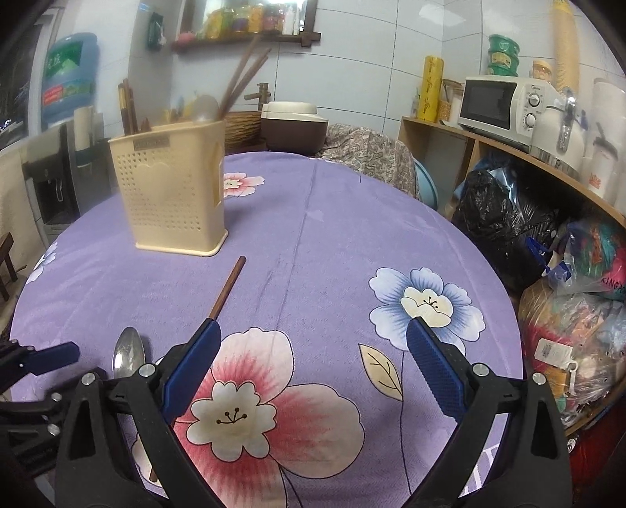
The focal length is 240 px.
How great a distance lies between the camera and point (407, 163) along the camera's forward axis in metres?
0.81

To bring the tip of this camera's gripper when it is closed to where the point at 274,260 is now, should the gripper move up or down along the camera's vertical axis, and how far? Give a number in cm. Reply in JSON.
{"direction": "up", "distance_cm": 2.8}

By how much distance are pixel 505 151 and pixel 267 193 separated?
650 mm

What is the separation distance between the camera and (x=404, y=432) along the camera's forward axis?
0.13m

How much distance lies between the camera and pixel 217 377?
154 millimetres

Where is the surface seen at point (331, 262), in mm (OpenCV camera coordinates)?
(22, 12, 284)

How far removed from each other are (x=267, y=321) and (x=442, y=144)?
1.25m

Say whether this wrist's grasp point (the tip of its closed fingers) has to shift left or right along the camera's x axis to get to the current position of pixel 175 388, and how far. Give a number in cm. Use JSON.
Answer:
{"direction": "left", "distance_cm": 4.8}

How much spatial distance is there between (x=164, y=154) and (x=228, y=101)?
8.9 cm

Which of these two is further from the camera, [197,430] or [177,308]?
[177,308]

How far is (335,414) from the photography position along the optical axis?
0.14m

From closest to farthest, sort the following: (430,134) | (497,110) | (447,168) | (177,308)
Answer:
(177,308), (497,110), (447,168), (430,134)

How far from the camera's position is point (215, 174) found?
242 millimetres

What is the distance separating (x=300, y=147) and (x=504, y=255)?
70.8 cm

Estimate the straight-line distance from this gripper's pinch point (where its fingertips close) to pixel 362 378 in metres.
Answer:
0.08

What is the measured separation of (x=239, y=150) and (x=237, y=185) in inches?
16.71

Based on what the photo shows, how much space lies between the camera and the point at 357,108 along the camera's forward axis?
1078 millimetres

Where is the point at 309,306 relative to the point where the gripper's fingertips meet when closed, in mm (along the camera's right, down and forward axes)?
(-5, 15, 96)

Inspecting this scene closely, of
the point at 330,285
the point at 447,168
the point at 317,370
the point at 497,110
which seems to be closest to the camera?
the point at 317,370

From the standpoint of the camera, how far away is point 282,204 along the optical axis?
40.3 centimetres

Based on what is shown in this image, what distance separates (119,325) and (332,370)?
0.20m

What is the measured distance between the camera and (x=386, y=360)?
7.12 inches

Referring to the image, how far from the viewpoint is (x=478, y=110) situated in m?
0.64

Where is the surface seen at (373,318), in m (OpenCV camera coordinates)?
(0.057, 0.062, 0.219)

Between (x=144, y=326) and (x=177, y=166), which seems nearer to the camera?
(x=144, y=326)

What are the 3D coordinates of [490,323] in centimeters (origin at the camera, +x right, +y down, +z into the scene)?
(20.2, 8.1, 21.1)

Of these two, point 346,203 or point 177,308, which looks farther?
point 346,203
